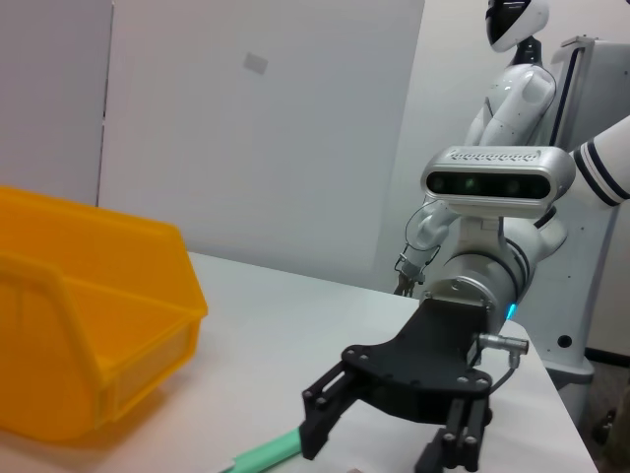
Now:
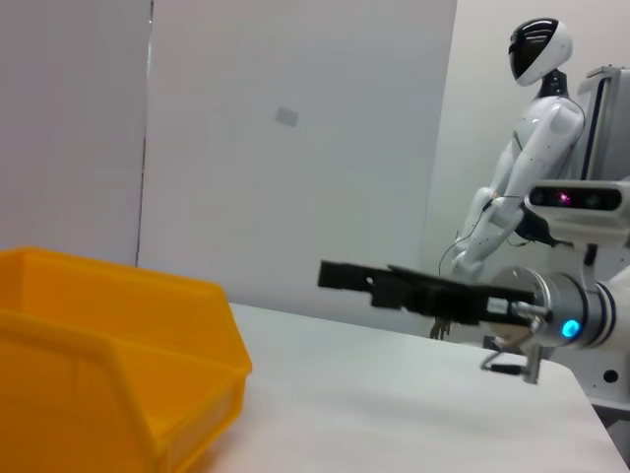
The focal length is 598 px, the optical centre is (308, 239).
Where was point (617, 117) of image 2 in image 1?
[588, 88]
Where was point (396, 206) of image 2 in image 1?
[362, 161]
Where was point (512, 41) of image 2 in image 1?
[490, 6]
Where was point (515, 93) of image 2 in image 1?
[491, 58]
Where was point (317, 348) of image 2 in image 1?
[277, 298]
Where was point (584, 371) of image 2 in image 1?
[539, 336]
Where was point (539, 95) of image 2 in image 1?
[514, 62]
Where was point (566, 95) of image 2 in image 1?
[539, 63]
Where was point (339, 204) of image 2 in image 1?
[305, 157]
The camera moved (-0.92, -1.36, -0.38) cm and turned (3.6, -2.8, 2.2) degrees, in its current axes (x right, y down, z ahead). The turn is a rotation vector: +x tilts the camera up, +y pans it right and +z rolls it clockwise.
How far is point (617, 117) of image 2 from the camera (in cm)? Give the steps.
Match in image 1: (588, 88)
Lens distortion: small
With the camera's turn undone = (588, 88) rotated by (-3.6, 2.8, -2.2) degrees = (615, 113)
Shift in y = 113 - 117 = -4 px, too small to triangulate
Depth by eye ≈ 189.0 cm
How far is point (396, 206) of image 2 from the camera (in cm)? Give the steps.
Match in image 1: (362, 161)
Lens distortion: small
With the camera's turn undone = (362, 161) rotated by (-3.6, 2.8, -2.2) degrees = (389, 196)
Shift in y = 196 - 206 = -10 px
Pixels from centre = 196 - 239 = -43 px
Depth = (focal length * move down - pixels from centre * move ahead) / shift = (598 * (-1.36) - (-43) * (-0.38)) / (-10) = (-813.28 - 16.34) / (-10) = -829.62 / (-10) = 83.0 cm
